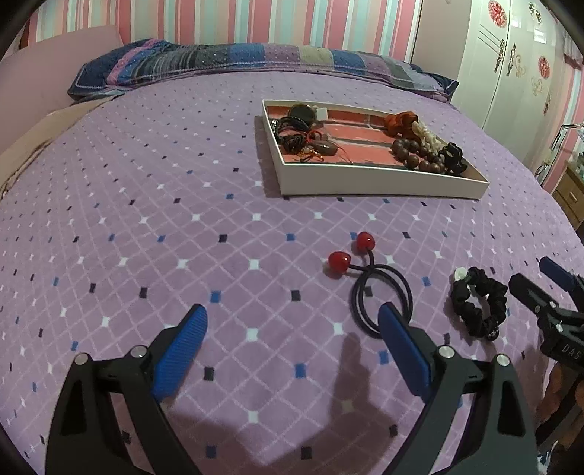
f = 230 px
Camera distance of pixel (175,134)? 31.6 centimeters
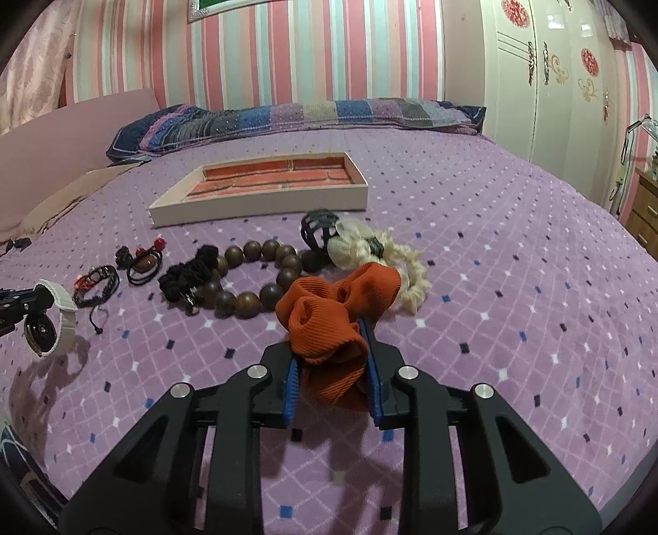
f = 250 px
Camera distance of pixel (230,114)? 119.2 centimeters
